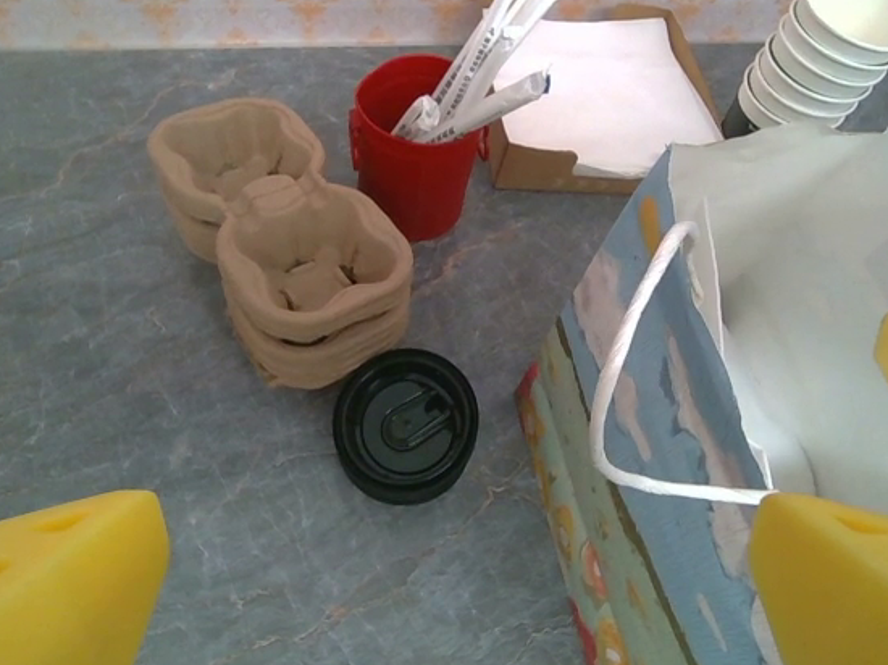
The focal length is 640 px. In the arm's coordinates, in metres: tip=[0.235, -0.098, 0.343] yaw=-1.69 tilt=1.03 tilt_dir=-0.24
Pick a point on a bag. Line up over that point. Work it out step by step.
Bag: pixel (764, 249)
Where the gripper would land: (358, 646)
Gap right in the picture ≈ 0.202 m
Gap up in the picture ≈ 0.185 m
Picture right, in the arm's axes = (cos(yaw), sin(yaw)) = (cos(-1.69), sin(-1.69)) = (-0.119, -0.993)
Picture up, in the arm's axes = (-sin(yaw), cos(yaw)) = (0.993, -0.119)
Move = gap right × picture right + gap up × picture up = 0.202 × (-0.119, -0.993) + 0.185 × (0.993, -0.119) = (0.160, -0.223) m
New position = tip + move = (0.235, -0.098) + (0.160, -0.223) = (0.395, -0.321) m
Distance to move = √(0.160² + (-0.223)²) = 0.274 m
Lined up before the move (within 0.02 m)? 0.274 ≥ 0.02, so no
